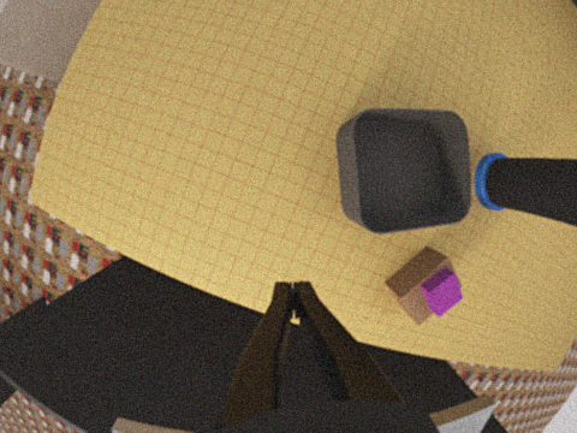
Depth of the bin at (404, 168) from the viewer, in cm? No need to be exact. 34 centimetres
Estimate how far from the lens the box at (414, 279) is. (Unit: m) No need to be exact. 0.32 metres
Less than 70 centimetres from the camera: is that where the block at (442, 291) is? Yes
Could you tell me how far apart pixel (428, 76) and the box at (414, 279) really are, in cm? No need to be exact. 28 centimetres
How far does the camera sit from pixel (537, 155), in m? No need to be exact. 0.35 metres
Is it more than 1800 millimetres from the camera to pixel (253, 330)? No
